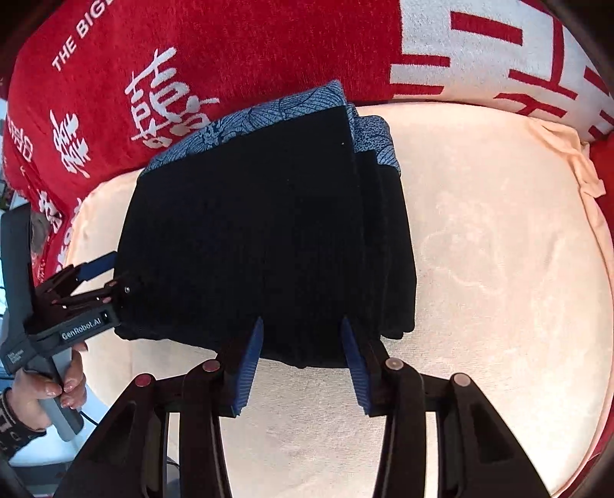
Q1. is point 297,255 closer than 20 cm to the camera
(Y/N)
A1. Y

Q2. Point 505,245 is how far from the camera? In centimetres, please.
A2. 13.7

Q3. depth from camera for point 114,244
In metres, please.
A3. 0.329

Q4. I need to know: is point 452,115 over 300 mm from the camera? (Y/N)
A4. N

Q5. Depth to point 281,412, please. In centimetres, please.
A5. 15.9

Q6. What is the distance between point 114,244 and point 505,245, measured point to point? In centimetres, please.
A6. 54.0

